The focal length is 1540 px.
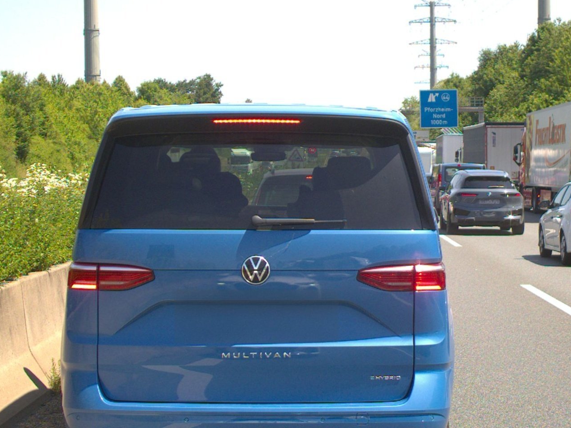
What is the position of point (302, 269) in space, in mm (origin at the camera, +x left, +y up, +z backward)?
(-80, -249, -6988)

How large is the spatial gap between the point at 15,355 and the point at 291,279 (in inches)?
135

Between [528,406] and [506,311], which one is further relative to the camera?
[506,311]

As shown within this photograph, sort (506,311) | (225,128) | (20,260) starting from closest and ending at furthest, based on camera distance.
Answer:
(225,128) → (20,260) → (506,311)

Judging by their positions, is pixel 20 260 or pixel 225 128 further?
pixel 20 260

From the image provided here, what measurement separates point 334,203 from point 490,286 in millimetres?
14651

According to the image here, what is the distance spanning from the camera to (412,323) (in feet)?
22.9

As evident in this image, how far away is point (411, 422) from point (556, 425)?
302cm

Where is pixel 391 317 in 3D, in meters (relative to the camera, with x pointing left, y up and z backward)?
(-0.48, -0.47, -6.97)

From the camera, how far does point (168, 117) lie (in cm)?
731

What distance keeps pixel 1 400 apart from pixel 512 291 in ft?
40.9

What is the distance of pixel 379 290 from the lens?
6959 mm

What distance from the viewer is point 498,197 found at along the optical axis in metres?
39.2

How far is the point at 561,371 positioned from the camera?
12.3m

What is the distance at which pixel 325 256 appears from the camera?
6.94m

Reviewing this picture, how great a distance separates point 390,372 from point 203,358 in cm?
85

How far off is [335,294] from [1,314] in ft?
10.9

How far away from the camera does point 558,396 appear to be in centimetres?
1095

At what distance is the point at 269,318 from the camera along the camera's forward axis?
6994mm

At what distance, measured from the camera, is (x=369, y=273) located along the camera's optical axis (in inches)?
274

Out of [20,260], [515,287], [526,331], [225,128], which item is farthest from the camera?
[515,287]

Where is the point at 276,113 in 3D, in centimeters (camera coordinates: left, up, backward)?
(4, 50, -767)
